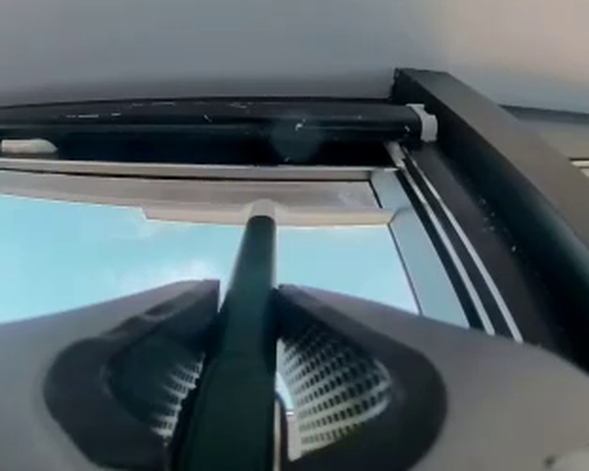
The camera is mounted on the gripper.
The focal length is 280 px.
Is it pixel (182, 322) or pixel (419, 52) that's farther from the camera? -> pixel (419, 52)
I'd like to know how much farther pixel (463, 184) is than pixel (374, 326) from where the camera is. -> 0.112 m
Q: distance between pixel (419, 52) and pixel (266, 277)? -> 0.345 m
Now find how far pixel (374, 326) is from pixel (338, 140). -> 0.176 m
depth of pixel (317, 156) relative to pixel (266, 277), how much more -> 0.118 m
